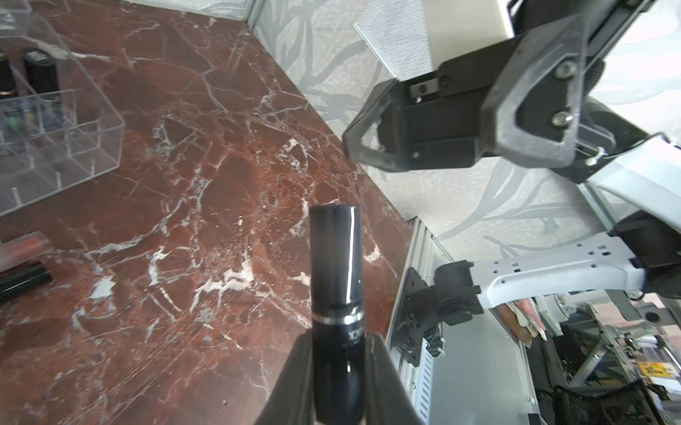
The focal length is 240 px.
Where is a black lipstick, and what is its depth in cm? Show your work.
Location: (335, 279)
Opposite edges: (312, 315), (364, 313)
Span in pixels = √((364 − 312)² + (315 − 313)²) = 52 px
Actual span ≈ 1.8 cm
Depth = focal length × actual span ÷ span in pixels = 240 × 1.8 ÷ 52 = 8.3 cm
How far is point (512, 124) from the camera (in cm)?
9.6
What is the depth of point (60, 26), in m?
0.314
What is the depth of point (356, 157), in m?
0.146
